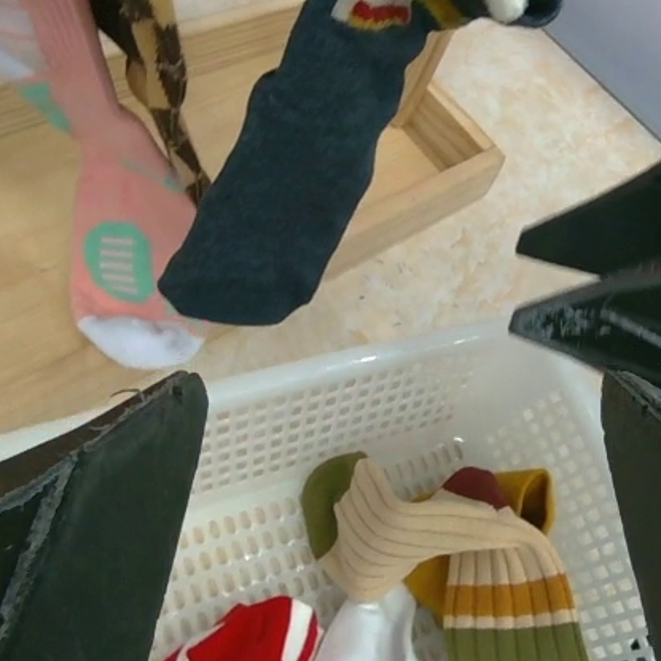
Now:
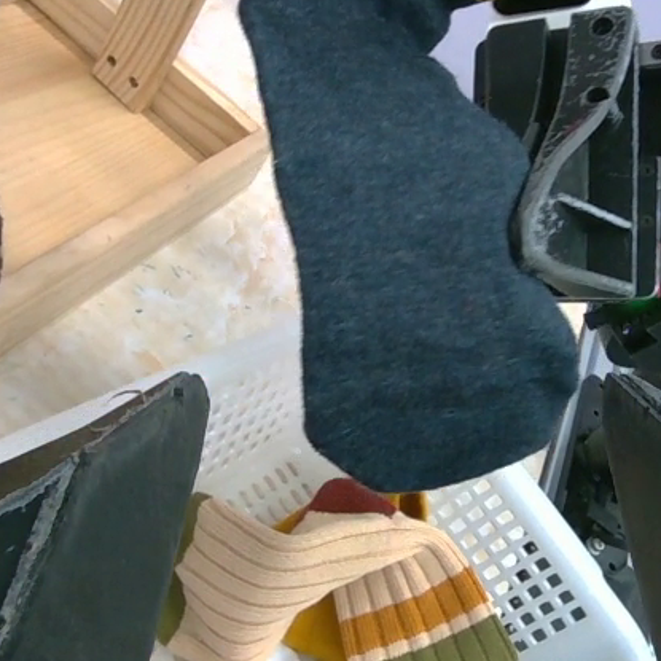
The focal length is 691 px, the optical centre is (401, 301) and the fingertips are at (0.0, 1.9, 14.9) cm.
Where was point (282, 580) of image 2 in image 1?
[393, 535]
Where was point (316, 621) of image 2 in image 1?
[433, 577]
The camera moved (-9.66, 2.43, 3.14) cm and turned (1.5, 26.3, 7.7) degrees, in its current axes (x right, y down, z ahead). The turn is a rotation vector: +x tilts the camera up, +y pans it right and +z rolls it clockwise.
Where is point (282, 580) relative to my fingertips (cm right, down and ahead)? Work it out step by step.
Match in image 1: (393, 535)
Lens distortion: small
Without the rotation = (393, 535) rotated by (-1.5, -26.3, -7.7) degrees = (88, 605)
Disparity in x = 88 - 282 = -194 px
Pixels from centre = 88 - 401 = -313 px
Depth = (focal length * move right - pixels from centre * move ahead) / disparity = (691 * (-9.66) - (-313) * 3.14) / (-194) = (-6675.06 - (-982.82)) / (-194) = -5692.24 / (-194) = 29.3 cm
Right of the camera = (x - centre x) * depth / focal length = (282 - 401) * 29.3 / 691 = -5.0 cm
Down from the camera = (y - centre y) * depth / focal length = (580 - 301) * 29.3 / 691 = 11.8 cm
Offset = (right, down, depth) - fingertips = (-5.0, 11.8, 29.3) - (0.0, 1.9, 14.9) = (-5.0, 9.9, 14.4) cm
Is that point where the fingertips would close? no
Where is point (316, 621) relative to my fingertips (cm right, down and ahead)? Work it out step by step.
Match in image 1: (433, 577)
Lens distortion: small
Without the rotation = (433, 577) rotated by (-1.5, -26.3, -7.7) degrees = (142, 636)
Disparity in x = 142 - 316 = -174 px
Pixels from centre = 142 - 401 = -259 px
Depth = (focal length * move right - pixels from centre * move ahead) / disparity = (691 * (-9.66) - (-259) * 3.14) / (-174) = (-6675.06 - (-813.26)) / (-174) = -5861.8 / (-174) = 33.7 cm
Right of the camera ≈ -4.2 cm
Down from the camera ≈ 15.8 cm
Offset = (right, down, depth) - fingertips = (-4.2, 15.8, 33.7) - (0.0, 1.9, 14.9) = (-4.2, 13.9, 18.8) cm
Is that point where the fingertips would close? no
